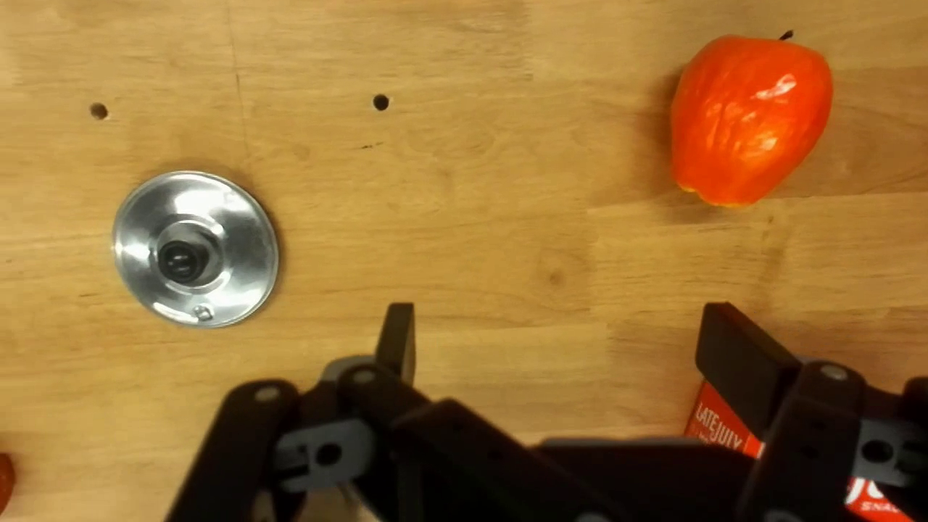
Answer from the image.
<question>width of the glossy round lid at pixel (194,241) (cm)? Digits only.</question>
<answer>9.0</answer>
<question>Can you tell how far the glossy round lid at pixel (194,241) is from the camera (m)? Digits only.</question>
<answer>0.297</answer>
